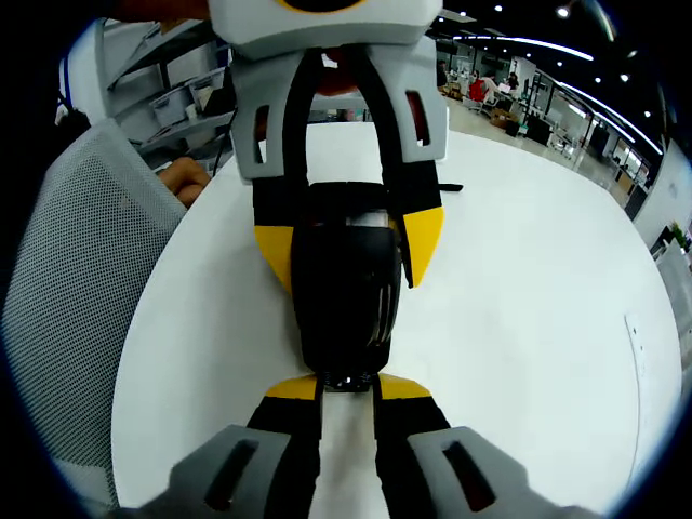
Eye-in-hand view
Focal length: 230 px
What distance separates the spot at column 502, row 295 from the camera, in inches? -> 5.9 inches
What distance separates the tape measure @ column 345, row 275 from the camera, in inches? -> 3.0 inches
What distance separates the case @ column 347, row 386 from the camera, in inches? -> 4.1 inches
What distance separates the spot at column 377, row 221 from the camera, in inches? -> 3.2 inches
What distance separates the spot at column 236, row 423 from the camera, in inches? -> 4.0 inches
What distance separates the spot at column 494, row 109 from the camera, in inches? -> 103.4 inches
